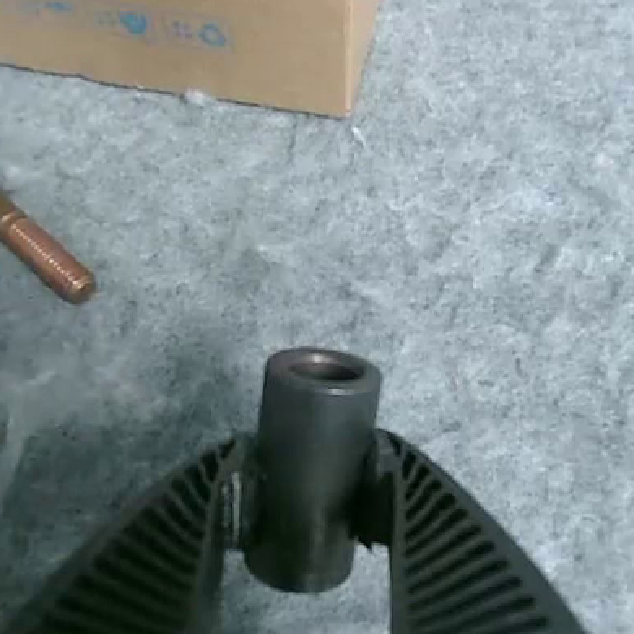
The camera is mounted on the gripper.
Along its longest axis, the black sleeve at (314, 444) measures 0.040 m.
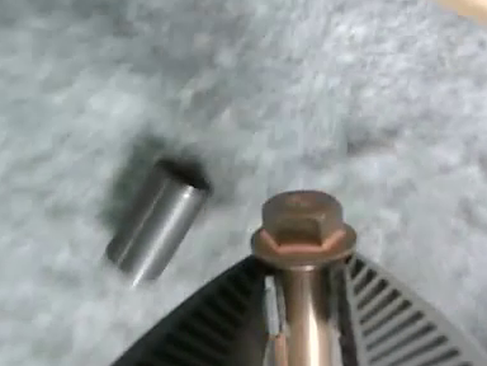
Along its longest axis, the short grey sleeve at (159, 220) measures 0.037 m.
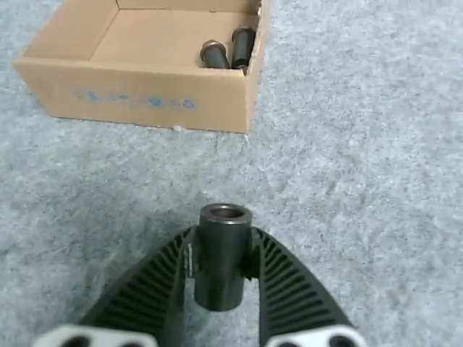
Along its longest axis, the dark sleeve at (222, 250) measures 0.041 m.
